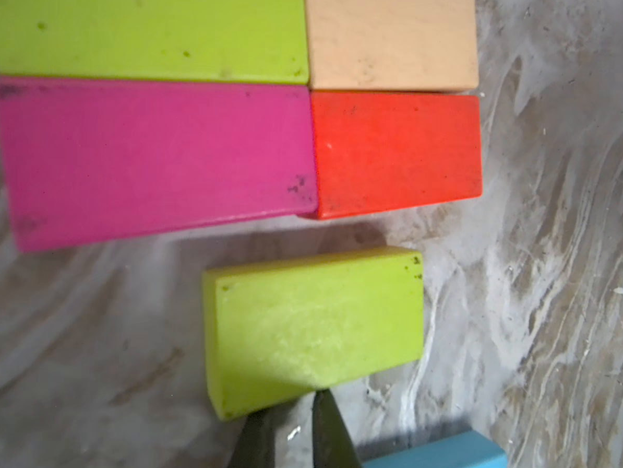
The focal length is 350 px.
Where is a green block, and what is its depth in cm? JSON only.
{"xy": [310, 323], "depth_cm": 8.5}
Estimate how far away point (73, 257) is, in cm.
7.6
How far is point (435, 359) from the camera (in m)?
0.12
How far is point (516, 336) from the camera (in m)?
0.14
